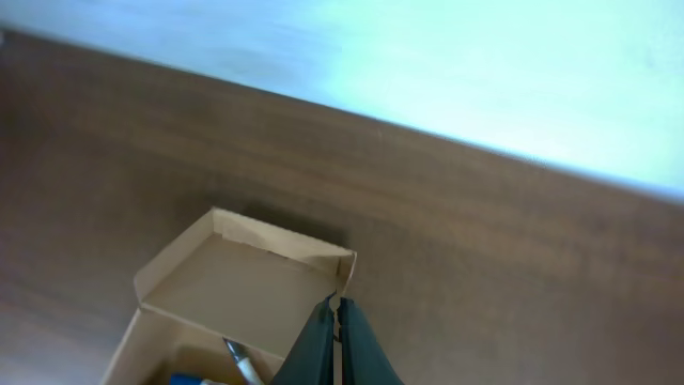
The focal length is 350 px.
Which is more close to camera, the spot at <75, 330> or the spot at <593, 62>? The spot at <593, 62> is nearer.
depth from camera for the spot at <226, 55>
(Unit: m) Round it. It's roughly 0.51 metres from the lens.
How far away from the viewer does the spot at <162, 18> sit? (Unit: m) Round it. Around 0.48 metres.
Need depth of the spot at <291, 289> from the camera. (Unit: m) Round it. That's 0.40 metres.
Please report the distance between the lens and the spot at <534, 236>. (Unit: m) Round it. About 0.46 metres from the camera.
If you measured straight from the spot at <226, 55> to the spot at <291, 289> with a ruler, what would you get? (Unit: m) Round it. About 0.35 metres.
Less than 0.84 metres from the camera: is that where the spot at <357, 78> is? Yes
